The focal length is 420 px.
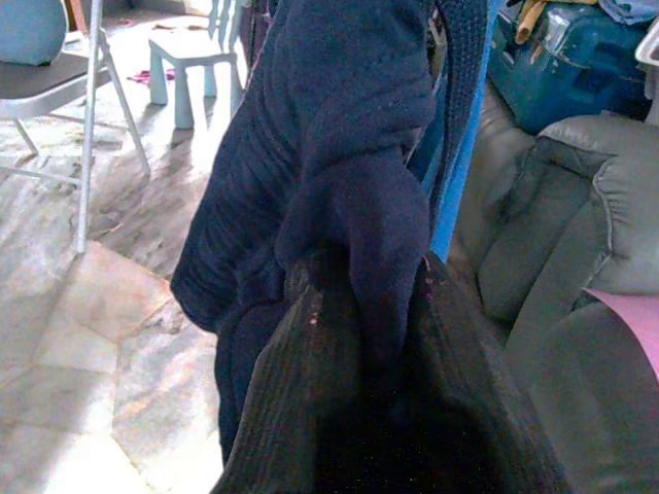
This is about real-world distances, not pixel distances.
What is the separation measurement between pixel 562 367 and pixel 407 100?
0.72 meters

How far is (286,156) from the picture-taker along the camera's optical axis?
0.11m

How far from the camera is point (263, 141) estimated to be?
0.12 m

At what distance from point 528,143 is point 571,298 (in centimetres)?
41.1

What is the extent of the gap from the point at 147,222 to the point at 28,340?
442 mm

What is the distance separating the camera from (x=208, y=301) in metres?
0.15

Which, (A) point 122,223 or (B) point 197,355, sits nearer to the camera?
(B) point 197,355

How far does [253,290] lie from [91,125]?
44.54 inches

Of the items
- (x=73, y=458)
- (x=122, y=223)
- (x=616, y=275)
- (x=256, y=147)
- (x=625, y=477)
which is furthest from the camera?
(x=122, y=223)

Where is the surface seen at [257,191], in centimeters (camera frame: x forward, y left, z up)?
(12.0, 2.1, 1.4)

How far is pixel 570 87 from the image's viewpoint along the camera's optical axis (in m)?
0.91

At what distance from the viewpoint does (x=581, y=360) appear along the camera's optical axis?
0.62m

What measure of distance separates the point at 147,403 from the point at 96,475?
14.2 centimetres

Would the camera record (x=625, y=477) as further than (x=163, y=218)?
No

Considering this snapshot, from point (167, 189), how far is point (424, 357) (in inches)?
56.06

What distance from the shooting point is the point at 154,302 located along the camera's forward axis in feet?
3.33

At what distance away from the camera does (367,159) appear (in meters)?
0.08

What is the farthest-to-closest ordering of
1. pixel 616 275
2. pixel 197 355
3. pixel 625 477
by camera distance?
pixel 197 355 → pixel 616 275 → pixel 625 477

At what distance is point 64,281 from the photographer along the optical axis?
1023 millimetres

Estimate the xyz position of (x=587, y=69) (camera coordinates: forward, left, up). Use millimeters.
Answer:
(880, -540, 362)

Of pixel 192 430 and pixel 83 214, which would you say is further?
pixel 83 214

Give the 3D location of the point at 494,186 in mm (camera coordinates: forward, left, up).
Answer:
(1016, -398, 131)

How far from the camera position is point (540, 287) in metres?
0.84
